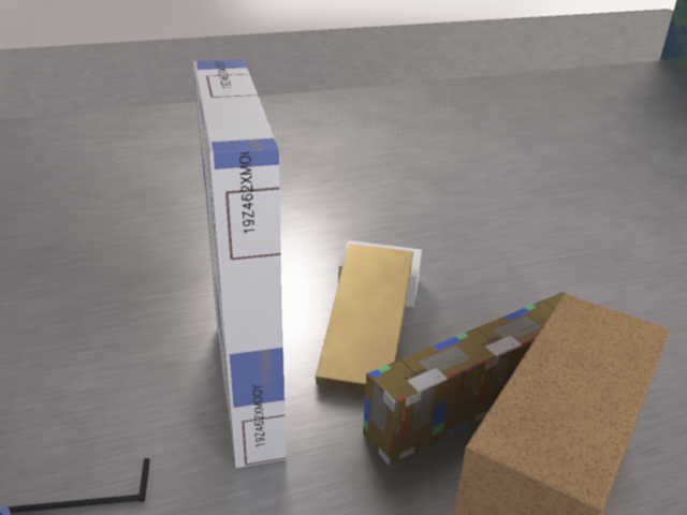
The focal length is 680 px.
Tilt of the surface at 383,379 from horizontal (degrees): 1
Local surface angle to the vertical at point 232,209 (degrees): 0
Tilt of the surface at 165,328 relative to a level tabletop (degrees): 0
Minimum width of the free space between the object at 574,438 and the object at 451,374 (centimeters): 0.8
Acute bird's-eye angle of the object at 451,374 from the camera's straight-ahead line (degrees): 57
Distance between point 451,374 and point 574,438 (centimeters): 10.4
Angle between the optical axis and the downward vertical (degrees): 58
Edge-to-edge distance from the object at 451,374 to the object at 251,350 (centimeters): 5.2
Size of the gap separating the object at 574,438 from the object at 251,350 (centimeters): 11.4
